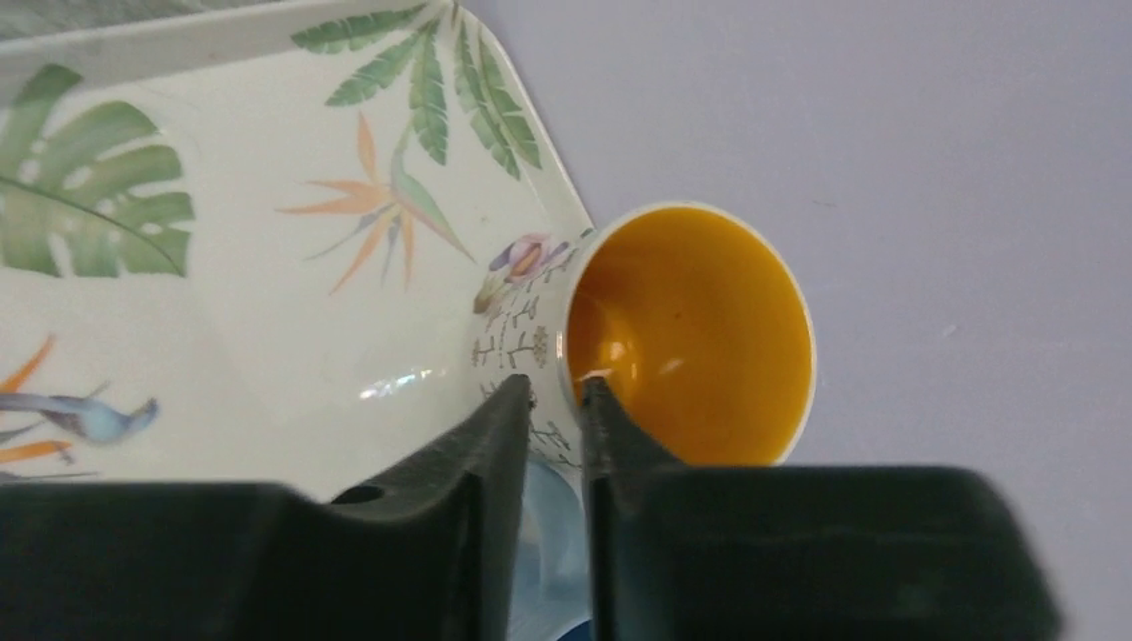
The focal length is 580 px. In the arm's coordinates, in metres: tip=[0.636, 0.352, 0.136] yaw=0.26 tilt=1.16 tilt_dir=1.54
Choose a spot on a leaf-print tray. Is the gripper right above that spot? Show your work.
Leaf-print tray: at (267, 281)
Spot straight below the gripper: (415, 408)
Error right in the picture ≈ -0.060 m
Error up in the picture ≈ 0.046 m
Picture right, in the arm's axes = (cos(yaw), sin(yaw)) = (cos(0.26), sin(0.26)) = (0.966, 0.257)
Picture up, in the arm's axes = (-sin(yaw), cos(yaw)) = (-0.257, 0.966)
Move = error right × picture right + error up × picture up = -0.060 × (0.966, 0.257) + 0.046 × (-0.257, 0.966) = (-0.070, 0.029) m
Goal = tip + move = (0.636, 0.352) + (-0.070, 0.029) = (0.566, 0.381) m
Length of the move = √((-0.070)² + 0.029²) = 0.076 m
Lined up (within 0.02 m)? 0.076 ≥ 0.02, so no
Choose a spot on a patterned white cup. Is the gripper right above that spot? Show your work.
Patterned white cup: at (688, 333)
Spot straight below the gripper: (415, 408)
Error right in the picture ≈ 0.083 m
Error up in the picture ≈ 0.029 m
Picture right, in the arm's axes = (cos(yaw), sin(yaw)) = (cos(0.26), sin(0.26)) = (0.966, 0.257)
Picture up, in the arm's axes = (-sin(yaw), cos(yaw)) = (-0.257, 0.966)
Move = error right × picture right + error up × picture up = 0.083 × (0.966, 0.257) + 0.029 × (-0.257, 0.966) = (0.073, 0.049) m
Goal = tip + move = (0.636, 0.352) + (0.073, 0.049) = (0.709, 0.401) m
Length of the move = √(0.073² + 0.049²) = 0.088 m
Lined up (within 0.02 m)? 0.088 ≥ 0.02, so no
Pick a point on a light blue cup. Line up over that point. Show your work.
Light blue cup: at (550, 536)
Spot straight below the gripper: (415, 408)
Error right in the picture ≈ 0.063 m
Error up in the picture ≈ -0.055 m
Picture right, in the arm's axes = (cos(yaw), sin(yaw)) = (cos(0.26), sin(0.26)) = (0.966, 0.257)
Picture up, in the arm's axes = (-sin(yaw), cos(yaw)) = (-0.257, 0.966)
Move = error right × picture right + error up × picture up = 0.063 × (0.966, 0.257) + (-0.055) × (-0.257, 0.966) = (0.075, -0.037) m
Goal = tip + move = (0.636, 0.352) + (0.075, -0.037) = (0.711, 0.315) m
Length of the move = √(0.075² + (-0.037)²) = 0.084 m
Already lined up (within 0.02 m)? 0.084 ≥ 0.02, so no
